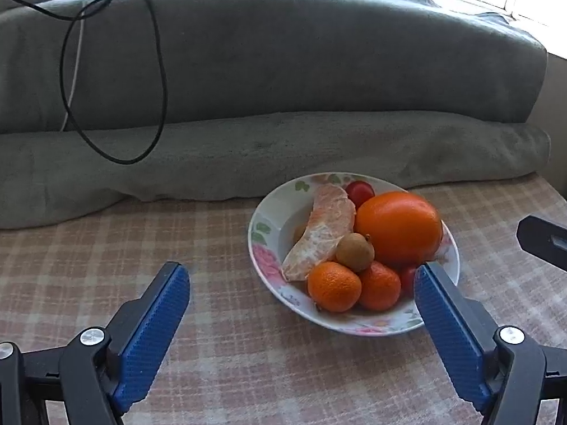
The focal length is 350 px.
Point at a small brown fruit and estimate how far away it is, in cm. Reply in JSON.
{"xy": [353, 252], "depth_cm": 23.0}
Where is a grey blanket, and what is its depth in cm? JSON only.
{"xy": [260, 153], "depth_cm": 32.2}
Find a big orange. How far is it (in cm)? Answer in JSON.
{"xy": [403, 229], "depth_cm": 25.6}
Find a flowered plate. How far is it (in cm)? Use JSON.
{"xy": [285, 209], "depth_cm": 30.9}
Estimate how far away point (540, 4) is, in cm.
120.2
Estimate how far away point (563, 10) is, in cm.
122.7
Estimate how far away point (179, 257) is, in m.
0.28
